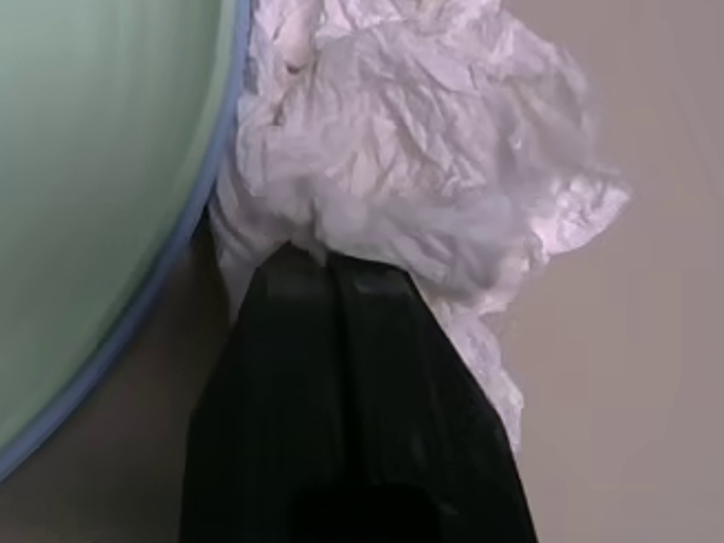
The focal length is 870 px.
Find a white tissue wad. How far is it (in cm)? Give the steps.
Location: (418, 133)
Endpoints: (243, 79), (582, 244)
Apparent size = √((582 - 243)² + (244 - 79)²) = 377 px
Physical size ≈ 5.1 cm
Depth = focal length · physical size / apparent size = 870 · 5.1 / 377 = 11.8 cm
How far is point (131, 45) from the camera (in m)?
0.15
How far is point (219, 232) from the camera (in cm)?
11.9
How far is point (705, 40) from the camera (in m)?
0.17
